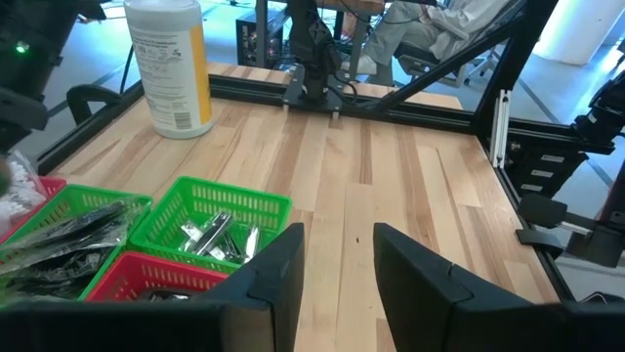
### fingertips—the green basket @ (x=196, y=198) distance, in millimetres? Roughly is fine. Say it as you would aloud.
Three hundred fifty-two millimetres.

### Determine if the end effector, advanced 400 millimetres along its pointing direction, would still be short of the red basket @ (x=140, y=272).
No.

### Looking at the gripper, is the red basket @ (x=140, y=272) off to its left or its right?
Left.

